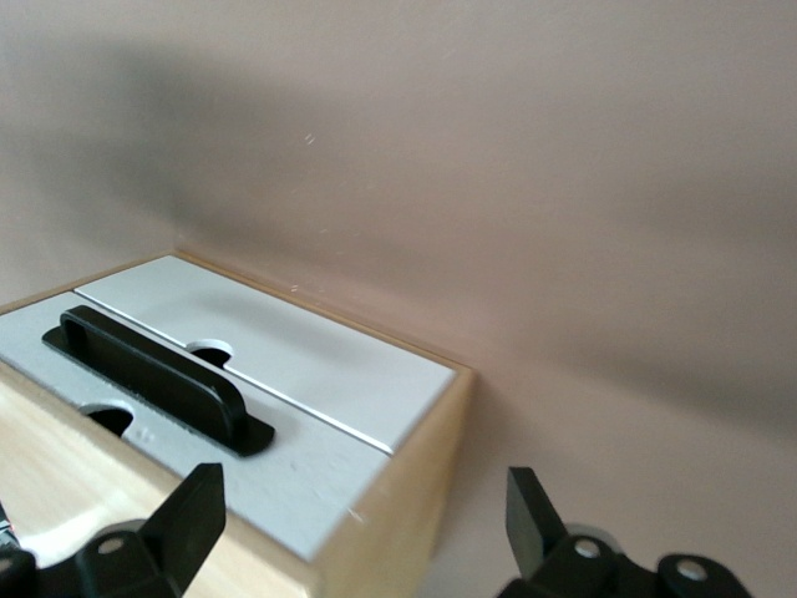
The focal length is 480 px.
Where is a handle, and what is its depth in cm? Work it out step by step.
Location: (165, 379)
Endpoints: (148, 403), (177, 353)
Apparent size = sqrt((177 - 148)^2 + (403 - 353)^2) = 58 px
Actual size: about 3.8 cm
Depth = focal length * actual size / apparent size = 480 * 3.8 / 58 = 31.4 cm
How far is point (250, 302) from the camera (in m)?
0.415
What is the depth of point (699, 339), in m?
0.287
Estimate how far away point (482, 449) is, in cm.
40.3
